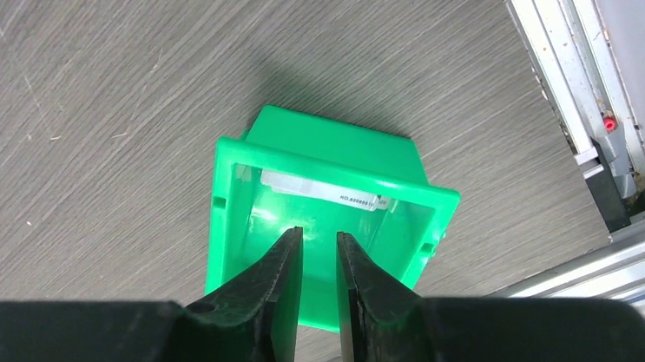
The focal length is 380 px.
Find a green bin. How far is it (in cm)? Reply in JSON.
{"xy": [319, 174], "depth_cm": 18.1}
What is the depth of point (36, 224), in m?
0.31
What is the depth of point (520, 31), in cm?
21.7
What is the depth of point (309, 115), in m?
0.24
